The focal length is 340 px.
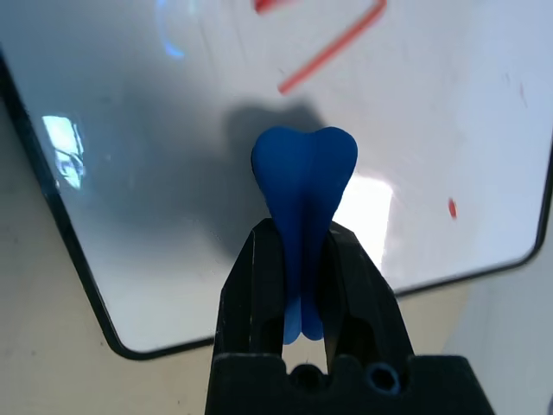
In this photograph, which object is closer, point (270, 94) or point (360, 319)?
point (360, 319)

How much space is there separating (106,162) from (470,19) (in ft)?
0.455

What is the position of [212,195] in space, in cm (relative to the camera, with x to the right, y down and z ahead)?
(-2.2, -0.4, 12.6)

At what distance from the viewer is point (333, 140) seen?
103 millimetres

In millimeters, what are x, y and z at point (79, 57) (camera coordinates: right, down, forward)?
(-59, -46, 103)

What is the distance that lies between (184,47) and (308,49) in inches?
1.62

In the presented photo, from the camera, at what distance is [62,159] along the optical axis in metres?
0.111

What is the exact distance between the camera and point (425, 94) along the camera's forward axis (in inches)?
5.06

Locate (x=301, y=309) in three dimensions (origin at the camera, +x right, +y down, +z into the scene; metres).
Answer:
(0.010, 0.034, 0.112)

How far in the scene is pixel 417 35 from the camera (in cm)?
12.1

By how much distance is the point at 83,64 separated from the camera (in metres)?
0.104

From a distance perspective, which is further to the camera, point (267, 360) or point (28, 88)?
point (28, 88)

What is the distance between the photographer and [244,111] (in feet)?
0.388

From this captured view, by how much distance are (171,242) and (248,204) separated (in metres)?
0.032

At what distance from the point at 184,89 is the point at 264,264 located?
2.52 inches

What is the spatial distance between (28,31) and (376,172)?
0.409 ft

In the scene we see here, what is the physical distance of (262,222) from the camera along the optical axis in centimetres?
11.0

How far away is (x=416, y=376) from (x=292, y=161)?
0.065 m

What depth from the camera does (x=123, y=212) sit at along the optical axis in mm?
121

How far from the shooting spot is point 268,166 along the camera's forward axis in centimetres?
10.3
